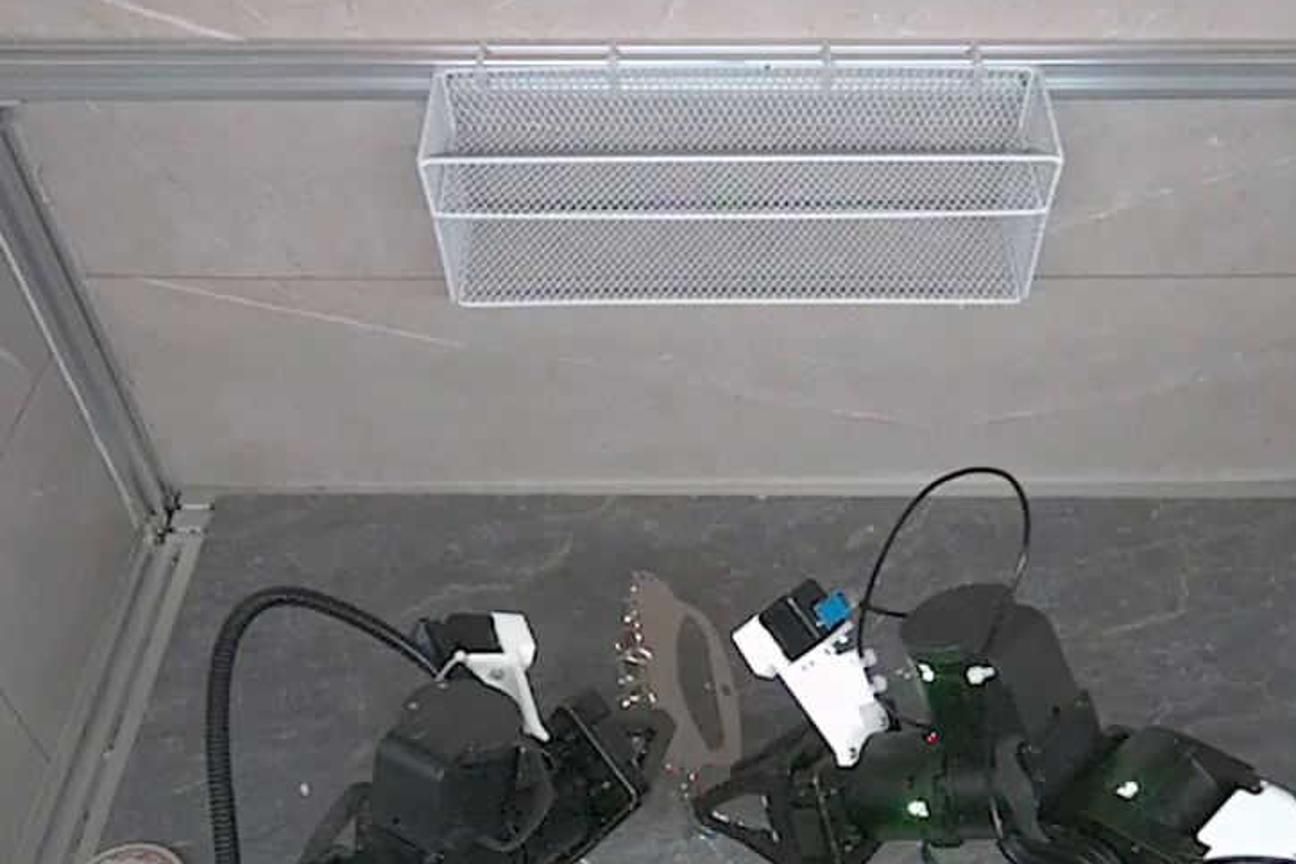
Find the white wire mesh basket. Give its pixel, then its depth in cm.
(872, 199), 89.7 cm
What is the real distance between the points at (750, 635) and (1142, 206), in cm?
58.1
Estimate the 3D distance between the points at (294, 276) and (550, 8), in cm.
32.5
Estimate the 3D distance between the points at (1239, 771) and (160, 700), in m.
0.869
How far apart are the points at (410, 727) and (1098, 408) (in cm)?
81.5
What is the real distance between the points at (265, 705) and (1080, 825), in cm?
74.0
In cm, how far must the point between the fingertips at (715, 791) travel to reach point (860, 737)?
10.9
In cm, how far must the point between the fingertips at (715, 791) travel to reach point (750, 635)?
11.5
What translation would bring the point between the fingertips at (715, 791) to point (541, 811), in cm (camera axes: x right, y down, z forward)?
-8.2, -0.8, -12.5
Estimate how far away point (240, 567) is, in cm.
118.1
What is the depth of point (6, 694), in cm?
102.6
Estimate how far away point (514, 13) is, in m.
0.911
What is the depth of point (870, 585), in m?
0.648
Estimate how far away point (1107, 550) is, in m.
1.187
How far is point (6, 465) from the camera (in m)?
1.023
